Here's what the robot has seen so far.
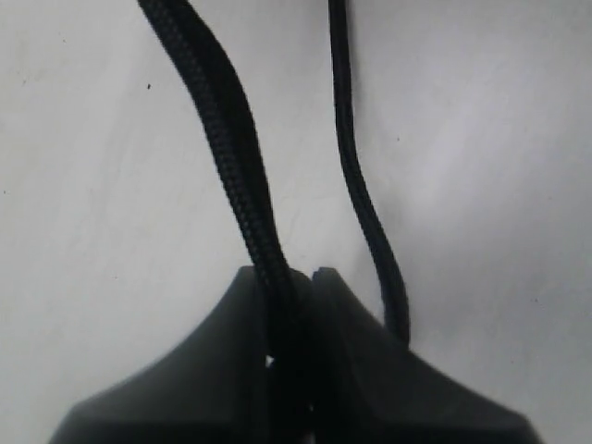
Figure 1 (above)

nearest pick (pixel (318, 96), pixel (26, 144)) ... Pixel (318, 96).
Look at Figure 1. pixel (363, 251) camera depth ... 20 cm.
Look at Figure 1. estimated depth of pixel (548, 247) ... 17 cm.
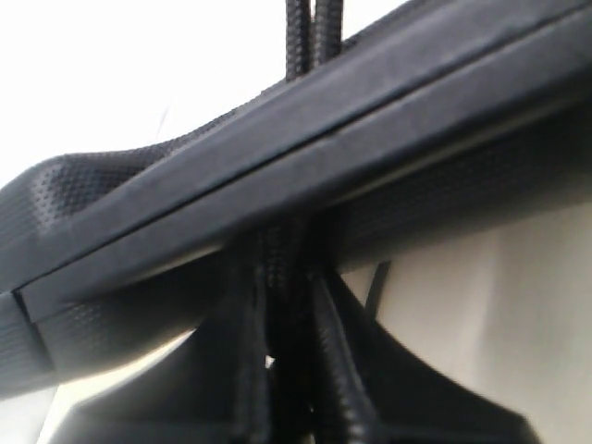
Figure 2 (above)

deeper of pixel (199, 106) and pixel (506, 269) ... Pixel (199, 106).
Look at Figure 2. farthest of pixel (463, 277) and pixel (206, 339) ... Pixel (463, 277).
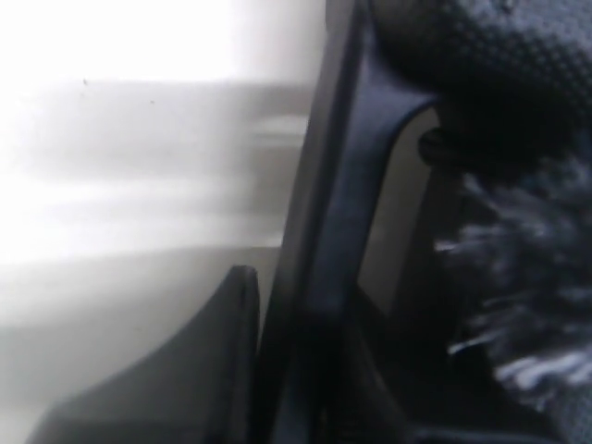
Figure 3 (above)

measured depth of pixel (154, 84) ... 13 cm.
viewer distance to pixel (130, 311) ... 14 cm.
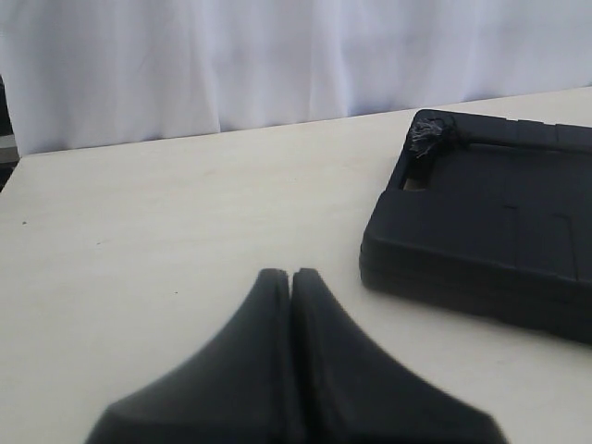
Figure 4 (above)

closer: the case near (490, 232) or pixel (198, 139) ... The case near (490, 232).
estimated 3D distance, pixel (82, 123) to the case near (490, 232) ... 52 cm.
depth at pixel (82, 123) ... 61 cm.
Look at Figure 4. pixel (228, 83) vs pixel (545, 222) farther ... Pixel (228, 83).
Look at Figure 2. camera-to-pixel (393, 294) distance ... 27 cm.
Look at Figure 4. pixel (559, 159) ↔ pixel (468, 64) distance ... 31 cm.
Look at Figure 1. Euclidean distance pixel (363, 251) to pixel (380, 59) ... 8 cm.
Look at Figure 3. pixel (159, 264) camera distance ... 14 cm.
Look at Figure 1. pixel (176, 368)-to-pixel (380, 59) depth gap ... 13 cm.
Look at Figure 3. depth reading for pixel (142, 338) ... 14 cm.
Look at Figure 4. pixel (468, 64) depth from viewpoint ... 70 cm.
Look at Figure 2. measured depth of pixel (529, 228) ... 23 cm.
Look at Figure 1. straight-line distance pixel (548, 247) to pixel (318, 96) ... 11 cm.
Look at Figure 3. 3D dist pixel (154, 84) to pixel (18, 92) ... 4 cm.
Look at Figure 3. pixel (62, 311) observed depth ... 13 cm.
